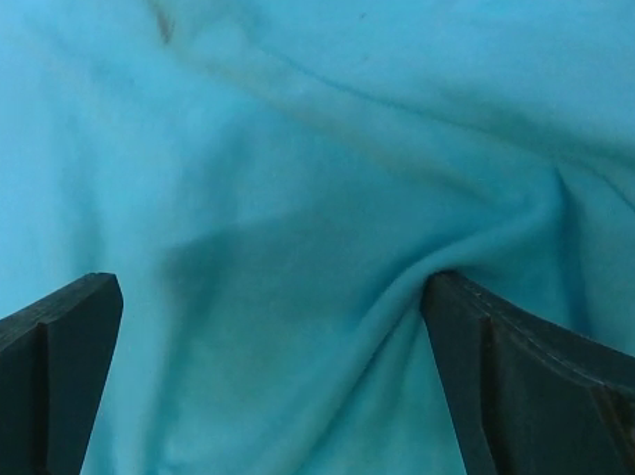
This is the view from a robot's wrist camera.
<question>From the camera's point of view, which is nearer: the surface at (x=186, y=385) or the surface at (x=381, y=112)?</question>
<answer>surface at (x=381, y=112)</answer>
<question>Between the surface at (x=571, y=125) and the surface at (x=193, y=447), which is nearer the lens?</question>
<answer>surface at (x=571, y=125)</answer>
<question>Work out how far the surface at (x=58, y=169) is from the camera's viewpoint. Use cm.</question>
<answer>18.2</answer>
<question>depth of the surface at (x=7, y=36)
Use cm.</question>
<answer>17.1</answer>
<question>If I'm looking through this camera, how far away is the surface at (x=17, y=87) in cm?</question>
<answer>17.6</answer>
